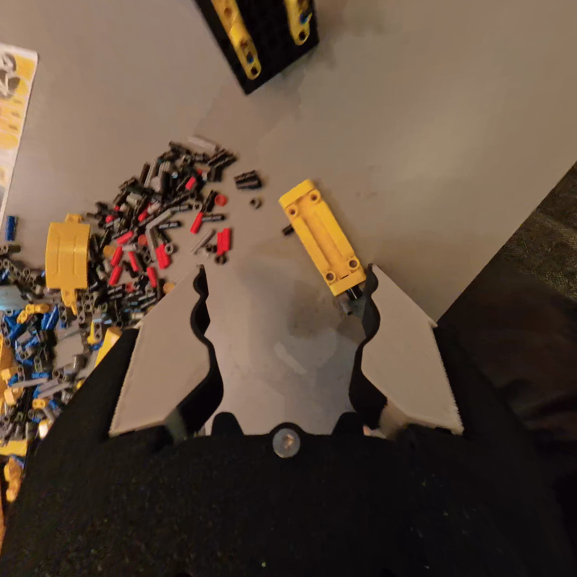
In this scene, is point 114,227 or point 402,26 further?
point 114,227

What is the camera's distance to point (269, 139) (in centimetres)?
16.4

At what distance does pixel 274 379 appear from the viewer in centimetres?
16.8

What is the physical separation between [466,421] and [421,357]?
20 mm

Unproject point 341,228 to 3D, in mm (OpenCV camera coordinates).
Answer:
(34, -38, 155)

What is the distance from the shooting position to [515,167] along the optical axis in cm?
13.3

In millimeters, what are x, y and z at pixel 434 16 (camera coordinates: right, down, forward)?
(84, -156, 139)

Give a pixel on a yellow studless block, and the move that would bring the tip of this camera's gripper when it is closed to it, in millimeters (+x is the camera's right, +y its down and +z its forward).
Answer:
(321, 237), offset (21, -18, 0)

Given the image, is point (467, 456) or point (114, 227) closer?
point (467, 456)

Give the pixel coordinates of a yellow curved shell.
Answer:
[65, 253]

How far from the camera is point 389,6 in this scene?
0.144 meters

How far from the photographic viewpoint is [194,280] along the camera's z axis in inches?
4.48

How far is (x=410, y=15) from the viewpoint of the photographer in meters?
0.142

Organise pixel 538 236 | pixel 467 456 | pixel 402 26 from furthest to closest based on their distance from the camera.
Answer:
pixel 538 236
pixel 402 26
pixel 467 456

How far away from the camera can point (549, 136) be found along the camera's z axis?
129 millimetres

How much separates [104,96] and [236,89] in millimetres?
115

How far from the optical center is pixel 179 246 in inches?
7.16

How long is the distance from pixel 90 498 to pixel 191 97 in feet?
0.732

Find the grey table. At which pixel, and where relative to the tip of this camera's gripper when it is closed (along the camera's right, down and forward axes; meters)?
(406, 140), offset (0.070, -0.074, -0.008)

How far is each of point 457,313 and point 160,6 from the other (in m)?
0.365
